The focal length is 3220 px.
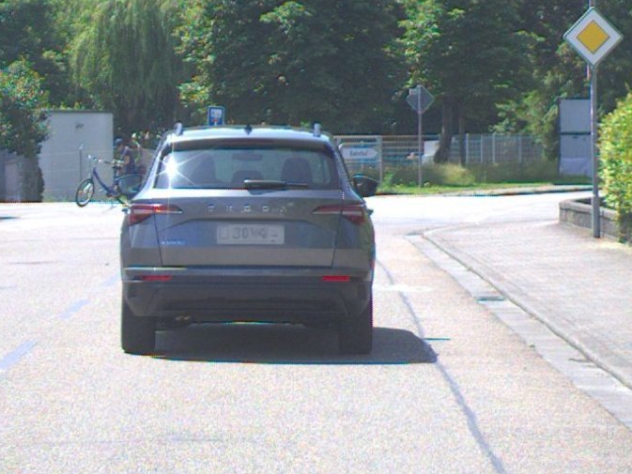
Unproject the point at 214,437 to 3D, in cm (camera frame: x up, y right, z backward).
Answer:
(-100, -50, -1605)

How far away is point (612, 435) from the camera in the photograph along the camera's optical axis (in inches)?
648

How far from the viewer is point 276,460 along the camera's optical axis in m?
15.1

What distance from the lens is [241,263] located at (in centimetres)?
2157

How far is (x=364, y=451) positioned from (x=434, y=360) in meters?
6.29

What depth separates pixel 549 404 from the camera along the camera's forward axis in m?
18.5

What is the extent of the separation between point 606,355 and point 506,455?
25.1ft

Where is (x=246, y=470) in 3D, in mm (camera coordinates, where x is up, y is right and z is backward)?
(-1057, -318, -14670)

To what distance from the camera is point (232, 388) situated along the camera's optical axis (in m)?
19.4

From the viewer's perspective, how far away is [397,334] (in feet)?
80.3

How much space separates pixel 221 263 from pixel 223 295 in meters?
0.29

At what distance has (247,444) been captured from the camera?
15.8m

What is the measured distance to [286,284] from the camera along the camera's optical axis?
21527 millimetres

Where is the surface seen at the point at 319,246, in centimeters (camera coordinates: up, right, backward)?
(-6, 2, -2156)

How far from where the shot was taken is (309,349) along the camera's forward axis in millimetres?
22871
